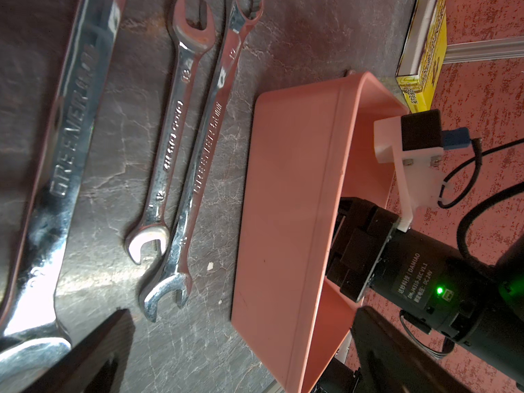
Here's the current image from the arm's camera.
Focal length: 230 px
The lateral shift required before the jaws line up with the large silver adjustable wrench near [25, 343] is 4.2 in left.
The left-right offset of the salmon-pink storage box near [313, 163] with respect to the end effector is 1.8 in right.
The along-axis distance from the fingertips to the salmon-pink storage box works out to 3.1 in.
